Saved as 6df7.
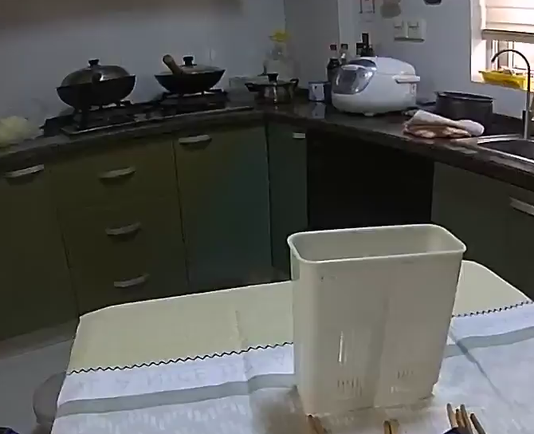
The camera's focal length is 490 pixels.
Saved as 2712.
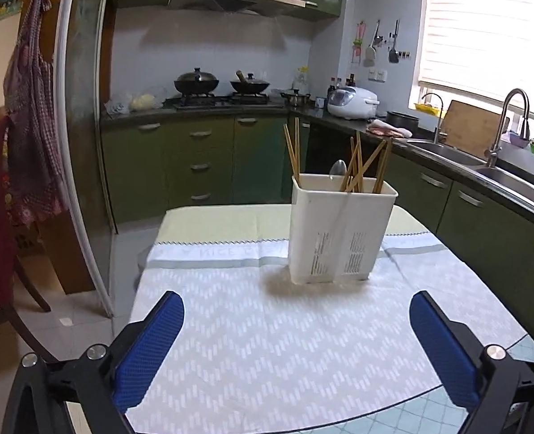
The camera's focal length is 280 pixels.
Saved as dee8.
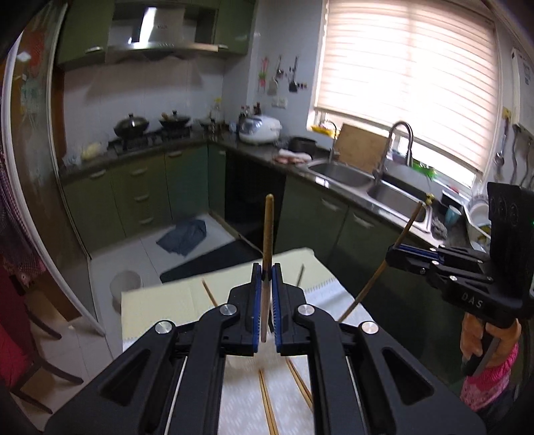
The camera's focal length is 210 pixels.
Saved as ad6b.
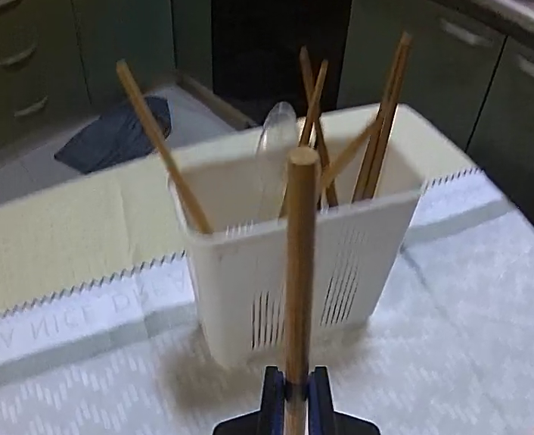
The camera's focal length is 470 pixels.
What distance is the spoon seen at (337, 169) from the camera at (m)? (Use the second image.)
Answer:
0.39 m
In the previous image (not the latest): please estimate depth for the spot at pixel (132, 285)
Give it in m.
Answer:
1.10 m
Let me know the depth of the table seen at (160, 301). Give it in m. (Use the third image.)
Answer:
0.45 m
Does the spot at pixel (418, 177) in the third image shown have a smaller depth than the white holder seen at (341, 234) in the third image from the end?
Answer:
No
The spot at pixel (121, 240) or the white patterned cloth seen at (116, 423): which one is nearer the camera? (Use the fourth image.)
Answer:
The white patterned cloth seen at (116, 423)
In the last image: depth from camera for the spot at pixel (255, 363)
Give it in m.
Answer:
0.35 m
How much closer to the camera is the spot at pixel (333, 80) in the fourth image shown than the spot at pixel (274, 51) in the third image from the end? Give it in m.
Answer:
0.87 m
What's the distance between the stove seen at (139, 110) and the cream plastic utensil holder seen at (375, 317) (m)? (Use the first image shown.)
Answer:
1.80 m
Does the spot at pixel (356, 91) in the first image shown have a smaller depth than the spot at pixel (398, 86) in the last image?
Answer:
No
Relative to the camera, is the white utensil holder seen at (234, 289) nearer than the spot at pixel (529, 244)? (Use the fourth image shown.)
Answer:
Yes
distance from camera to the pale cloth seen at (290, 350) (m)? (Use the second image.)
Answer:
0.31 m
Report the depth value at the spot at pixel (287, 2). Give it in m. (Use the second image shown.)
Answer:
1.50 m
